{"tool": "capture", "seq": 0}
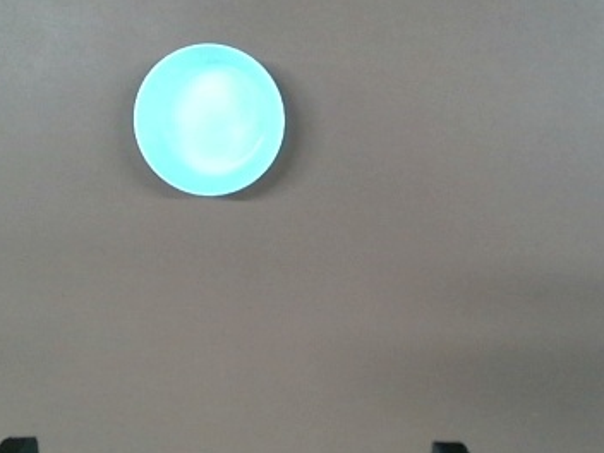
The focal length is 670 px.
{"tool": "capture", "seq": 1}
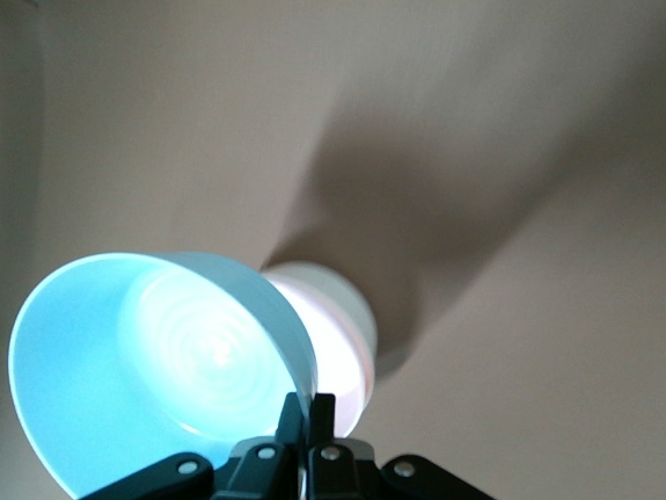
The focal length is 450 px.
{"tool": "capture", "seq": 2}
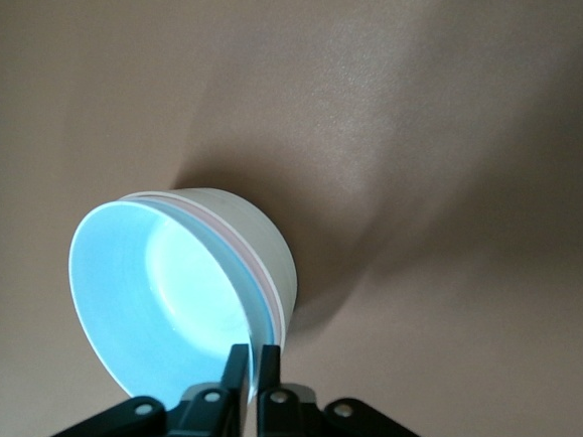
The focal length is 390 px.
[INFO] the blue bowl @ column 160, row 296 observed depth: 9.3 inches
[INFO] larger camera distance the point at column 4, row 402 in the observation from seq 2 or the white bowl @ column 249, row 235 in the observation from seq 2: the point at column 4, row 402 in the observation from seq 2
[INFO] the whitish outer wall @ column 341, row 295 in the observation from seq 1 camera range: 10.9 inches
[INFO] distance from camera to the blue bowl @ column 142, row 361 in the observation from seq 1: 7.4 inches
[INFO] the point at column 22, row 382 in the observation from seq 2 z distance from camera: 16.2 inches
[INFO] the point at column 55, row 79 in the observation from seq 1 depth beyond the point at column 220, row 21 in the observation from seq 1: 2.6 inches
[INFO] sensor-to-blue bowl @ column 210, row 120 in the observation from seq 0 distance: 22.0 inches
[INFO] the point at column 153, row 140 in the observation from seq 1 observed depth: 12.6 inches
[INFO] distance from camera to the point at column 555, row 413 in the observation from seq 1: 10.9 inches
